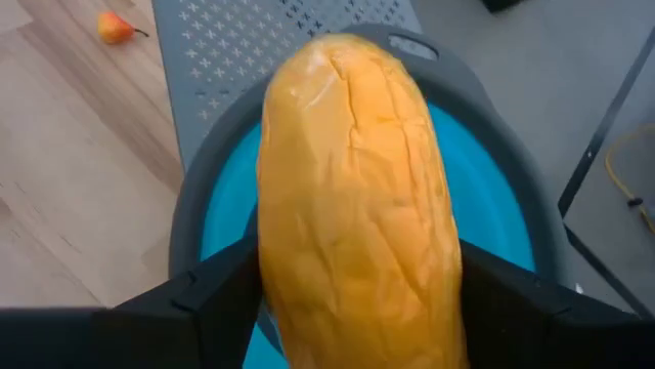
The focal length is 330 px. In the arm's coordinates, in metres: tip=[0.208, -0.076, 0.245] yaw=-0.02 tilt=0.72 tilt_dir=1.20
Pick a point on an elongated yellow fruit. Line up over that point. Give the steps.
Elongated yellow fruit: pixel (360, 259)
Spot straight below the gripper: (357, 243)
Gap right in the picture ≈ -0.013 m
Gap up in the picture ≈ -0.008 m
Picture right, in the arm's axes = (cos(yaw), sin(yaw)) = (cos(-0.02), sin(-0.02)) = (1.000, -0.020)
Picture up, in the arm's axes = (-sin(yaw), cos(yaw)) = (0.020, 1.000)
Move = gap right × picture right + gap up × picture up = -0.013 × (1.000, -0.020) + (-0.008) × (0.020, 1.000) = (-0.013, -0.008) m
Target = tip + move = (0.208, -0.076) + (-0.013, -0.008) = (0.195, -0.084) m
Length of the move = √((-0.013)² + (-0.008)²) = 0.015 m
Lined up already (within 0.02 m)? 0.015 < 0.02, so yes
